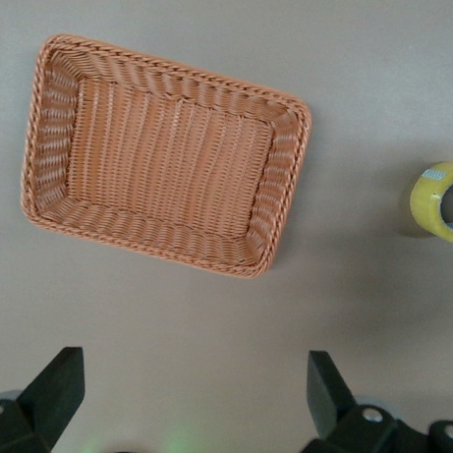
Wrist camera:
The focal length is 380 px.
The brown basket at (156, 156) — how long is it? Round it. 35 cm
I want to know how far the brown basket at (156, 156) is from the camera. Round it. 54 cm
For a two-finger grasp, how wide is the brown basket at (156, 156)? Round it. 25 cm
